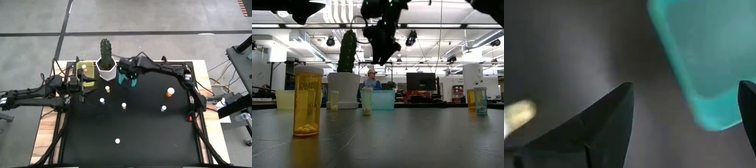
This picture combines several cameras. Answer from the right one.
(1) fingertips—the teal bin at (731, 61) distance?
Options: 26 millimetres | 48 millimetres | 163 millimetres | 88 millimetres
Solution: 163 millimetres
